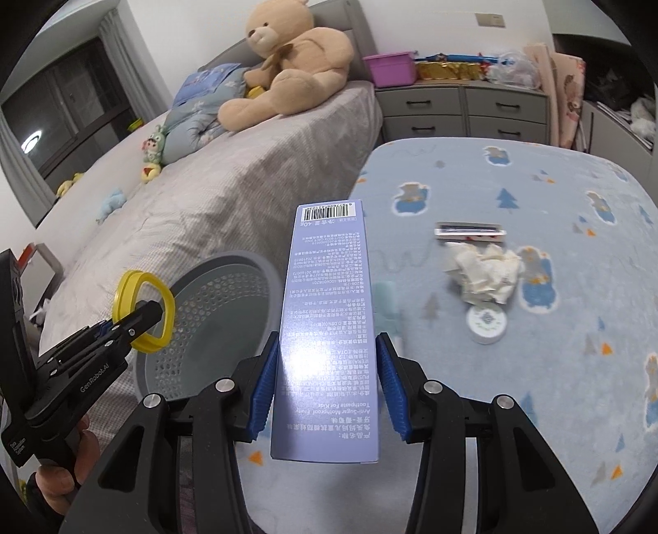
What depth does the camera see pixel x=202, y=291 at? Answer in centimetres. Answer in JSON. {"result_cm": 38.8}
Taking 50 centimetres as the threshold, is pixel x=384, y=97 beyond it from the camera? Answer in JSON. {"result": true}
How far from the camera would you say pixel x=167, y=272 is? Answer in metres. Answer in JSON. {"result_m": 0.406}
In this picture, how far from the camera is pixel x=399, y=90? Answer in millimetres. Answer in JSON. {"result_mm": 995}
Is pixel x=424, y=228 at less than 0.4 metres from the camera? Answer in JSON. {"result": true}
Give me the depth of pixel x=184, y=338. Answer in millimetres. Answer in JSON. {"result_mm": 381}
